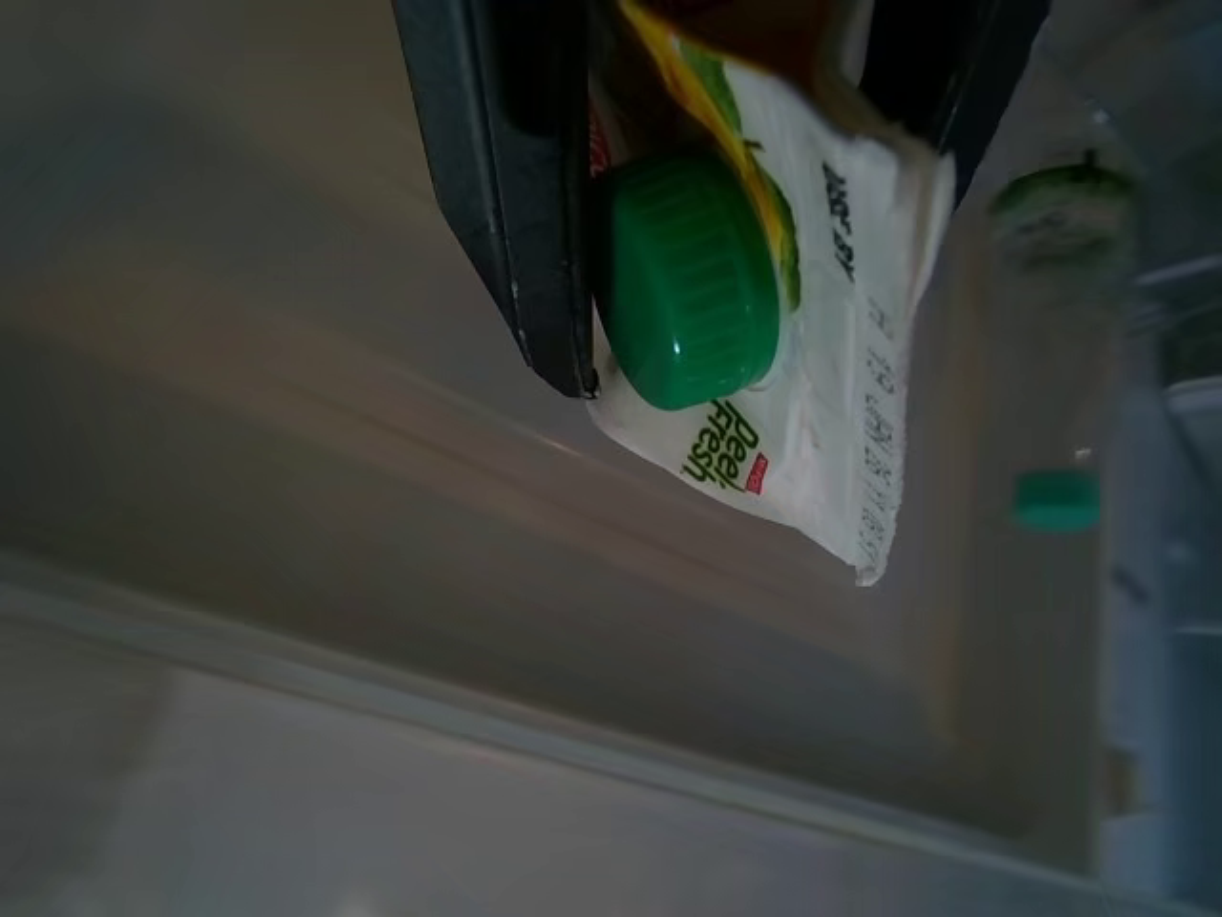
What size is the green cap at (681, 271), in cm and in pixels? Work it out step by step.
Real size ≈ 2.5 cm
Edge pixels: (652, 160), (715, 396)
Size in pixels = √((715 - 652)² + (396 - 160)²) = 244 px
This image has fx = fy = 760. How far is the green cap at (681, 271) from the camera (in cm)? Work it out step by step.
Depth = focal length × real size / size in pixels = 760 × 2.5 / 244 = 7.8 cm
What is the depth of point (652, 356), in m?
0.08
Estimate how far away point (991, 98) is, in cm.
7.0
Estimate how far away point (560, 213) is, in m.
0.07
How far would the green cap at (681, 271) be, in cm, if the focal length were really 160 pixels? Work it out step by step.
Depth = focal length × real size / size in pixels = 160 × 2.5 / 244 = 1.6 cm
